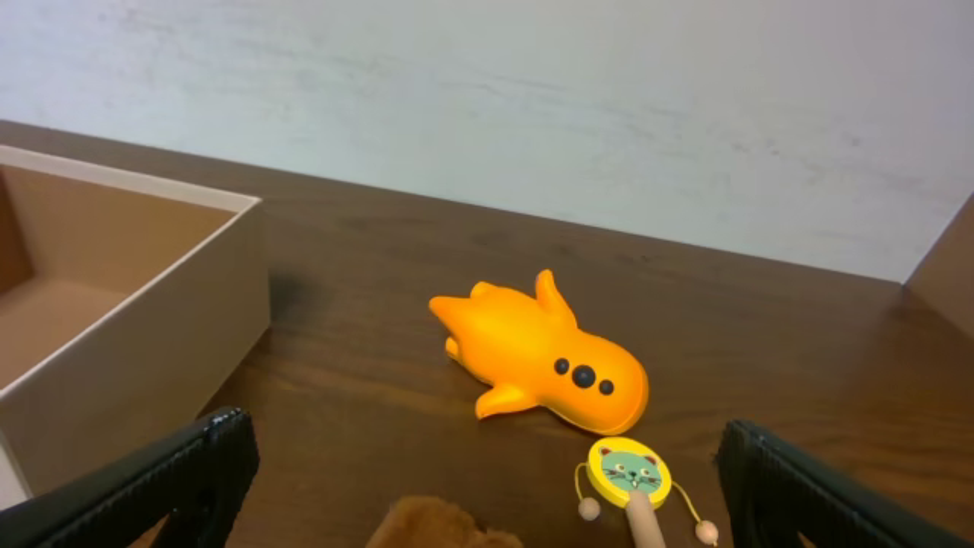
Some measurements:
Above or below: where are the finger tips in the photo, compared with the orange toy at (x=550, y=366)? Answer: below
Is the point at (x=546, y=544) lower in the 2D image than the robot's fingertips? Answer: yes
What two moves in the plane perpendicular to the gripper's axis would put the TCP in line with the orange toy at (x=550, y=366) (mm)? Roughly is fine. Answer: right by 40; down by 107
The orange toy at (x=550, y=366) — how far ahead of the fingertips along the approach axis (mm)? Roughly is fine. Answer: 180
